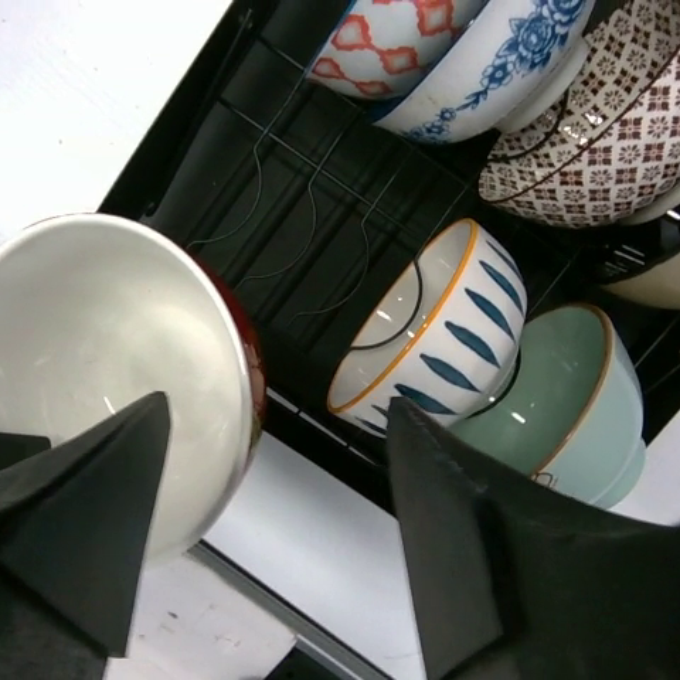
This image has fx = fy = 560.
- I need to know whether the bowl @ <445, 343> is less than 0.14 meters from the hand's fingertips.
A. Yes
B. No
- A.
